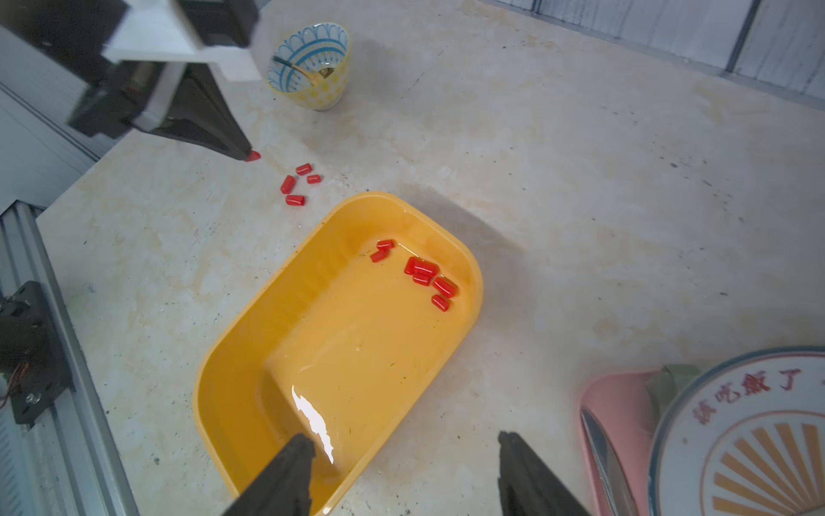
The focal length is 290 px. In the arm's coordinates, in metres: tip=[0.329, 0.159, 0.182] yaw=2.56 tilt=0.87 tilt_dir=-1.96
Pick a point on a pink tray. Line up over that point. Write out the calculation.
Pink tray: at (617, 400)
Going straight down, the gripper lands at: (452, 414)
Offset right in the image ~ 0.129 m
Offset up in the image ~ 0.012 m
Image right, in the arm's axes = (cos(yaw), sin(yaw)) = (cos(2.56), sin(2.56)) = (-0.836, 0.549)
Image up, in the arm's axes = (-sin(yaw), cos(yaw)) = (-0.549, -0.836)
Move = offset right * image right + offset up * image up = 0.129 * (-0.836, 0.549) + 0.012 * (-0.549, -0.836) = (-0.114, 0.061) m
Goal = tip + move = (0.329, 0.159) + (-0.114, 0.061) = (0.215, 0.220) m
Distance to move = sqrt((-0.114)**2 + 0.061**2) = 0.129 m
Lined up before moving (within 0.02 m)? 0.129 >= 0.02, so no
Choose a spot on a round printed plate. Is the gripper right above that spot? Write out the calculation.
Round printed plate: at (737, 459)
Going straight down, the gripper lands at: (452, 414)
Offset right in the image ~ 0.187 m
Offset up in the image ~ -0.021 m
Image right, in the arm's axes = (cos(yaw), sin(yaw)) = (cos(2.56), sin(2.56)) = (-0.836, 0.549)
Image up, in the arm's axes = (-sin(yaw), cos(yaw)) = (-0.549, -0.836)
Move = offset right * image right + offset up * image up = 0.187 * (-0.836, 0.549) + (-0.021) * (-0.549, -0.836) = (-0.145, 0.120) m
Goal = tip + move = (0.329, 0.159) + (-0.145, 0.120) = (0.184, 0.279) m
Distance to move = sqrt((-0.145)**2 + 0.120**2) = 0.188 m
Lined up (within 0.02 m)? 0.188 >= 0.02, so no
